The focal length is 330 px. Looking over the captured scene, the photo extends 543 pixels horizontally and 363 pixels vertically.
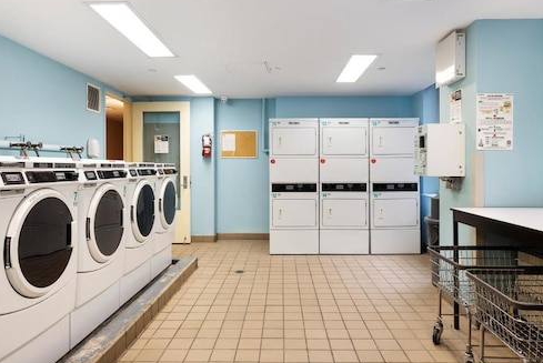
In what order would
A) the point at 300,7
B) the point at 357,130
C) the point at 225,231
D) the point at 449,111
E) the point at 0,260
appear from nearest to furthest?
the point at 0,260 < the point at 300,7 < the point at 449,111 < the point at 357,130 < the point at 225,231

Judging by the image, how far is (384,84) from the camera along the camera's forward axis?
5.14 meters

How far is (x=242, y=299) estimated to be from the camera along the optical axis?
3.54 meters

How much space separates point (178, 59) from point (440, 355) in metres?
3.87

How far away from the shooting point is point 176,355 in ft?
8.15

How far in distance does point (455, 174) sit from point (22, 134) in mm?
4337

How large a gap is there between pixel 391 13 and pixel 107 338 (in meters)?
3.34

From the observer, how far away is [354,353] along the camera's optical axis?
8.15 ft

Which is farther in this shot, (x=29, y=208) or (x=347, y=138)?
(x=347, y=138)

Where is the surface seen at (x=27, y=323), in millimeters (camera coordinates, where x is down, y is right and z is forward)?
(738, -1273, 1797)

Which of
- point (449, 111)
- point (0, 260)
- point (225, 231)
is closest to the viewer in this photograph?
point (0, 260)

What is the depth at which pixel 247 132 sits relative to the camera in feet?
20.4

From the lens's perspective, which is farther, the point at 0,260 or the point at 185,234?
the point at 185,234

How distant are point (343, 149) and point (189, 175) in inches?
110

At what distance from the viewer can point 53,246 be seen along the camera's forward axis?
6.60 feet

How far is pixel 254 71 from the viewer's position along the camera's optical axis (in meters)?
4.43

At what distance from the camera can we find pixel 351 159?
531 centimetres

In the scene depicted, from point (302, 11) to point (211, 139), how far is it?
3.62 m

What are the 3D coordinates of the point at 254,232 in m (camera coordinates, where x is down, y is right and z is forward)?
(0.95, -0.31, 6.30)

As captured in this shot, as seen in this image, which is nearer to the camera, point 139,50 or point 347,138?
point 139,50

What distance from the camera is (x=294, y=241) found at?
5392 millimetres

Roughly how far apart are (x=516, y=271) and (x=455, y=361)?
756 mm

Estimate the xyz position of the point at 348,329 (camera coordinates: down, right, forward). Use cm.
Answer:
(125, 65, 286)
